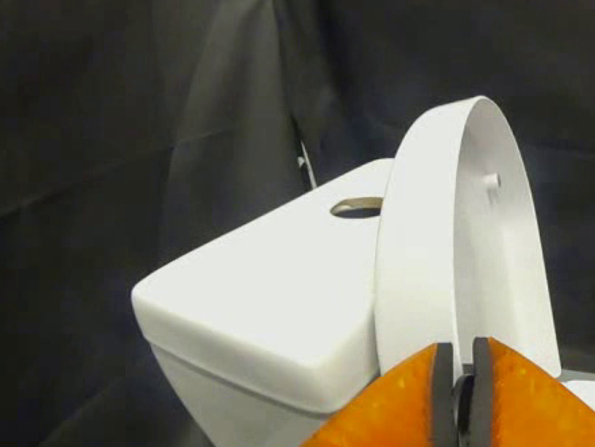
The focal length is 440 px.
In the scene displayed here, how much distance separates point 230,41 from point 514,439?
1021 millimetres

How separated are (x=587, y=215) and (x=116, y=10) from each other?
3.667ft

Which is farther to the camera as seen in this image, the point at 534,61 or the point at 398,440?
the point at 534,61

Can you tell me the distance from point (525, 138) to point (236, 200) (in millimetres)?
669

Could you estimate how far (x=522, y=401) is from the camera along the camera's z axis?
0.10 metres

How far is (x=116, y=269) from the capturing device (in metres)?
0.85

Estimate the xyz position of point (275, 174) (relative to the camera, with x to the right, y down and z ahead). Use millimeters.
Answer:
(-55, -132, 1083)

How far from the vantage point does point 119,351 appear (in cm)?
85.5

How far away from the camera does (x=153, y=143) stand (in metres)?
0.87

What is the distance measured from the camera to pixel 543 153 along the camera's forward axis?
2.699 ft

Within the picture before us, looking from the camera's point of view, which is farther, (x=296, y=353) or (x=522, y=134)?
(x=522, y=134)

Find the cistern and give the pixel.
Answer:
(261, 311)

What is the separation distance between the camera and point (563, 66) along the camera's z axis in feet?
2.36

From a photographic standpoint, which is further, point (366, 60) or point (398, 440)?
point (366, 60)

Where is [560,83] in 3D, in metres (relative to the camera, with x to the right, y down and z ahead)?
(0.522, -0.329, 0.738)

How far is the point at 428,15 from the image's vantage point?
841 mm

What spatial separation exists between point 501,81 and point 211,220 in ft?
2.38

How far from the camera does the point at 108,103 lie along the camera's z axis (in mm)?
777
